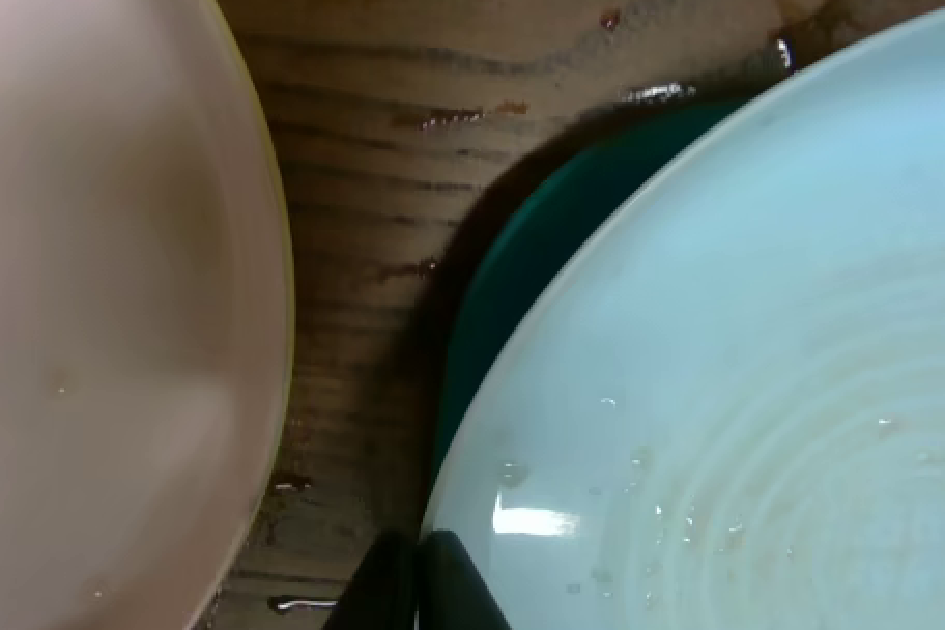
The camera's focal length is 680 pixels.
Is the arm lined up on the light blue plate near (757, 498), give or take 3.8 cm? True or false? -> False
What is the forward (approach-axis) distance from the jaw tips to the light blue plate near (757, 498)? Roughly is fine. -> 1 in forward.
